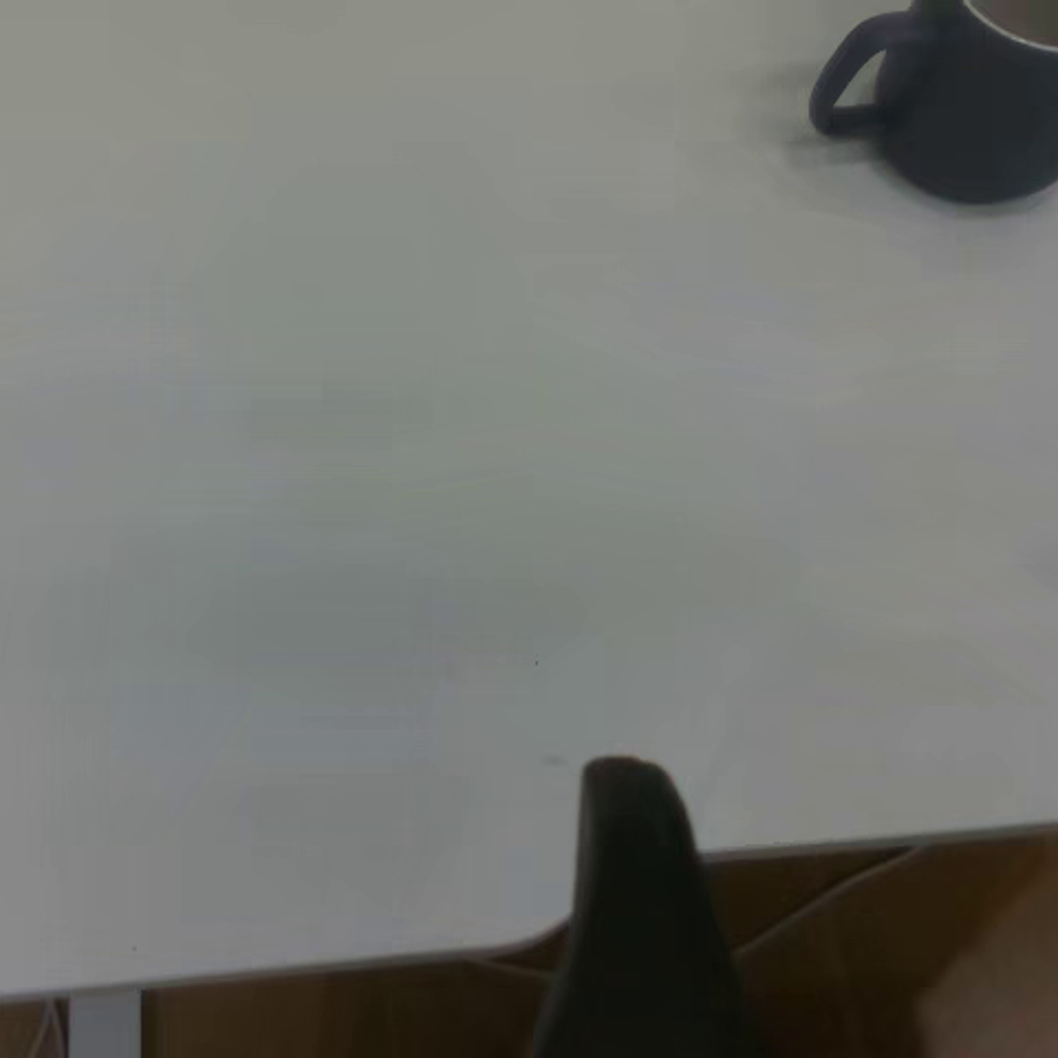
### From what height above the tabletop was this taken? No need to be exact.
18 inches.

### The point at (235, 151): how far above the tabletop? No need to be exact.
0 inches.

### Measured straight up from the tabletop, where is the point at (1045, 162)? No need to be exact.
1 inch.

